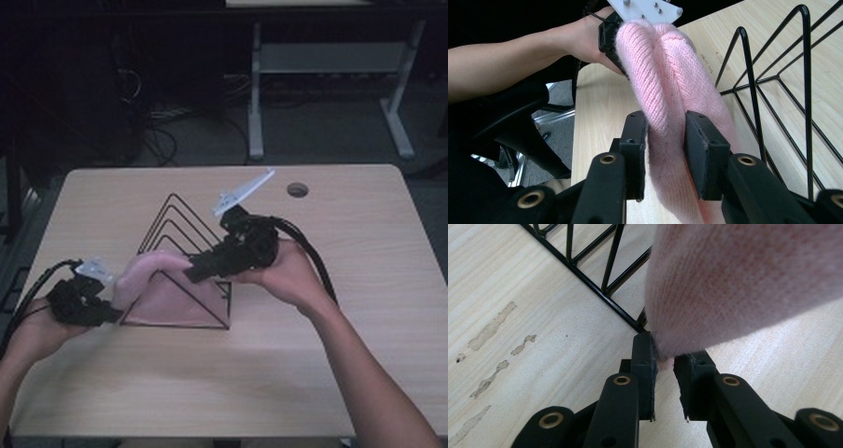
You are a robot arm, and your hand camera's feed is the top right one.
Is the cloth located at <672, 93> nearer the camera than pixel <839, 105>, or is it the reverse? The cloth located at <672, 93>
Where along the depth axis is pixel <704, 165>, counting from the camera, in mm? 73 mm
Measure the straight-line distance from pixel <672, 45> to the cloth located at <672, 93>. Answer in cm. 3.1 cm
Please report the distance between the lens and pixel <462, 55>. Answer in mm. 312 mm
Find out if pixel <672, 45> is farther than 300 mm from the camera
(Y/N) N
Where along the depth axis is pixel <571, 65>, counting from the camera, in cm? 120.3 cm
